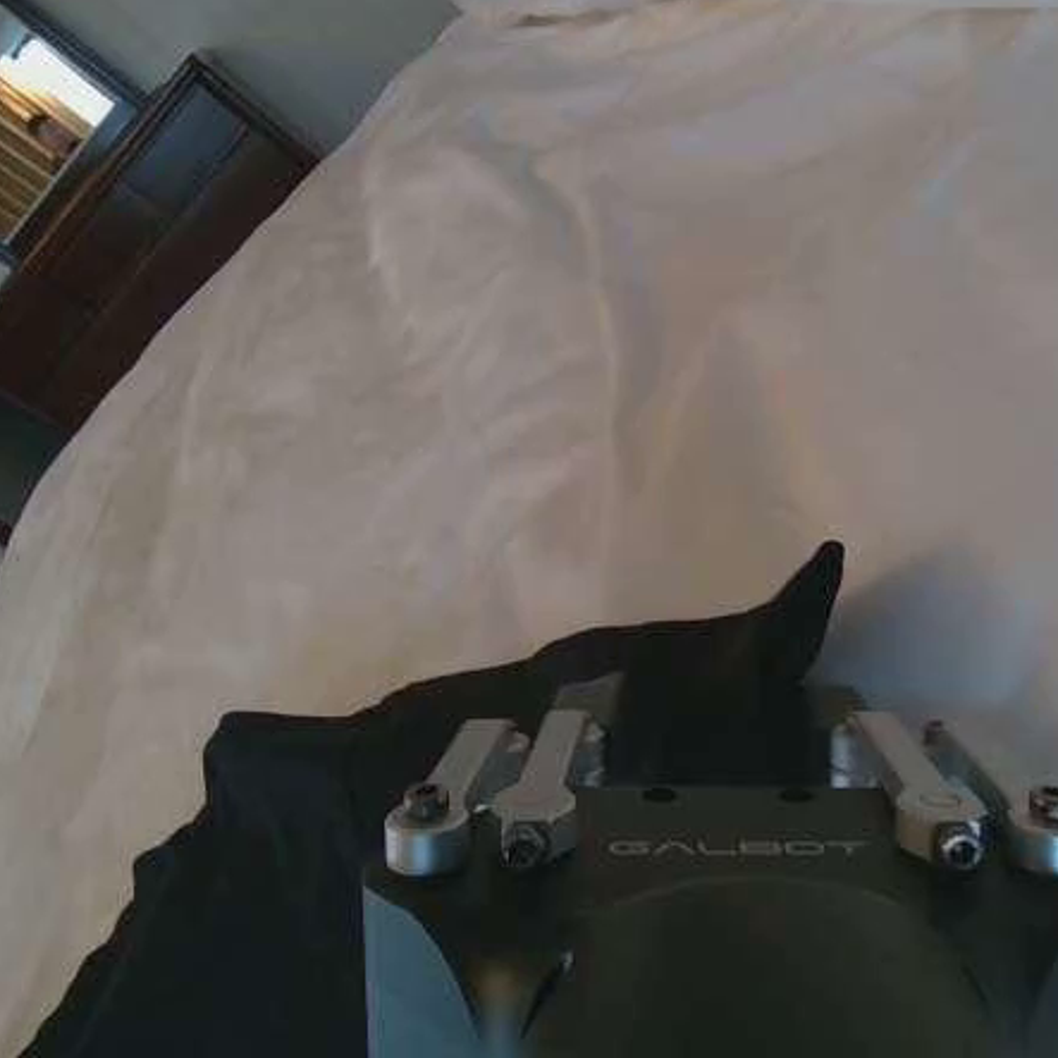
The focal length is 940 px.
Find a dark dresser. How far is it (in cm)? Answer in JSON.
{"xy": [201, 168], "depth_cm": 266.5}
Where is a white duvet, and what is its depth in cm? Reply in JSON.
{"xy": [1040, 306], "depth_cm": 23.0}
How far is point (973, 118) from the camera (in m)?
0.293
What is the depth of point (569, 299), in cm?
43.6
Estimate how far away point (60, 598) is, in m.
0.807
